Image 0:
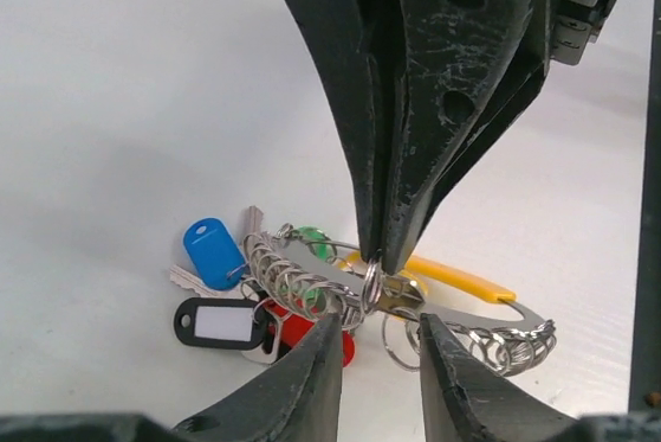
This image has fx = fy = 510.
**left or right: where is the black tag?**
left

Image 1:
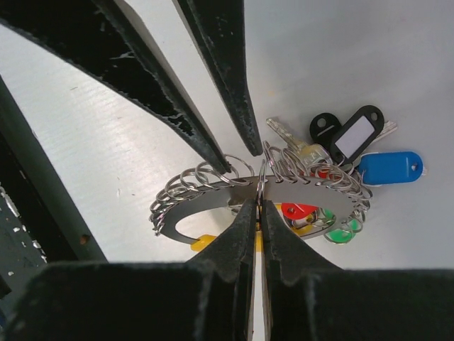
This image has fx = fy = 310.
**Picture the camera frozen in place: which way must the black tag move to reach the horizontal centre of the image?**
left

